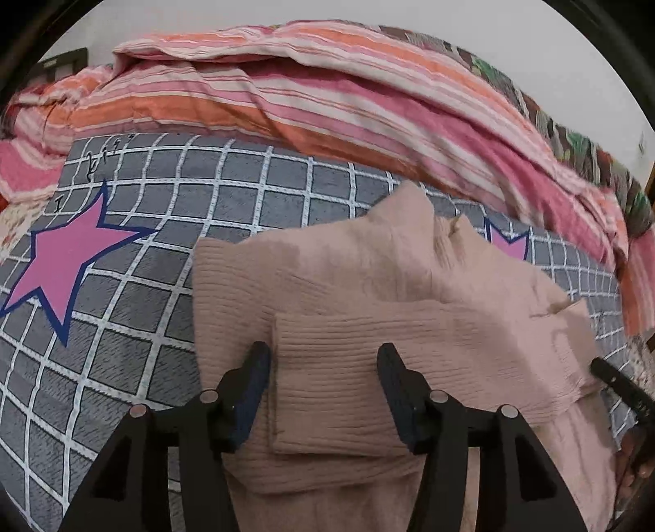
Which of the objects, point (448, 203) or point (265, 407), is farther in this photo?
point (448, 203)

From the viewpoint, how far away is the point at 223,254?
12.3 cm

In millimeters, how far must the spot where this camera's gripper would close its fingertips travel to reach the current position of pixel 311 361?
23

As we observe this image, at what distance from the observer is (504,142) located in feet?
0.70

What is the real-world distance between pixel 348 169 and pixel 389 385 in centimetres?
20.5

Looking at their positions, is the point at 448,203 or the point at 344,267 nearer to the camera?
the point at 344,267

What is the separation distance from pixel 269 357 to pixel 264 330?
15 mm

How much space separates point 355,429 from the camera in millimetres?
91

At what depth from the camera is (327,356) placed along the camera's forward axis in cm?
11.1

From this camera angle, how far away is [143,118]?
7.97 inches

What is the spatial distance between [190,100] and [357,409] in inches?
12.91

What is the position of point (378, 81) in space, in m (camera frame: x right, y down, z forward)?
(0.057, -0.210, 0.193)

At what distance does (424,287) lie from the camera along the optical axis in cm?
16.7

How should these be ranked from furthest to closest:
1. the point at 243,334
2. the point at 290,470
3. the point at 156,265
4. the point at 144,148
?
1. the point at 144,148
2. the point at 156,265
3. the point at 243,334
4. the point at 290,470

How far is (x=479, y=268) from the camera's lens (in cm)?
20.7

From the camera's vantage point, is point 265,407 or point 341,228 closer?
point 265,407

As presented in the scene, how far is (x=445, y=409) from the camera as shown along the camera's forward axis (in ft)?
0.22

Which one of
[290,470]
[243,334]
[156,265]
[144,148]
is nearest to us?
[290,470]

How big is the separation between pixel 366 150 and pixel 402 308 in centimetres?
18.3

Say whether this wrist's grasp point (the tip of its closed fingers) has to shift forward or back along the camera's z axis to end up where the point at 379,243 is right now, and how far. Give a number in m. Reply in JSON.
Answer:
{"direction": "forward", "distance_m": 0.053}

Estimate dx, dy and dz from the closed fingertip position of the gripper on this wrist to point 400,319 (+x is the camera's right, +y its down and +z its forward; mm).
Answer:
(44, -15, 6)

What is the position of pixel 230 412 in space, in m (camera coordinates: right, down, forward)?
(-0.029, 0.040, 0.068)

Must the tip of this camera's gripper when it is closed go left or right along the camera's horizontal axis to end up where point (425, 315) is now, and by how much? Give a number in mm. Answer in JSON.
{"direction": "right", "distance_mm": 61}

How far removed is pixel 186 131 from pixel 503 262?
0.39 m

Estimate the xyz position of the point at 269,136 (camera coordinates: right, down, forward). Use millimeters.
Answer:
(-58, -158, 231)

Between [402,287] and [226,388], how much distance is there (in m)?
0.13

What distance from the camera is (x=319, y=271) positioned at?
0.530 feet
